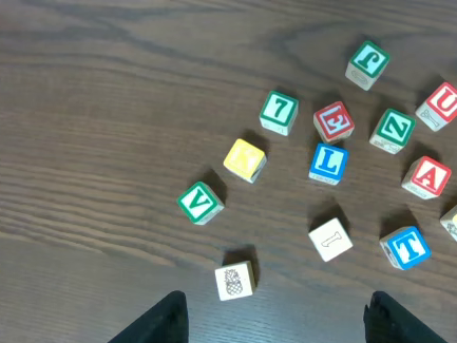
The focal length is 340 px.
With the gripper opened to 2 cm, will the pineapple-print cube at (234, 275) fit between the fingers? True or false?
false

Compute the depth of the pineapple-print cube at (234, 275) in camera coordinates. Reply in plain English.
Somewhere near 31.4 cm.

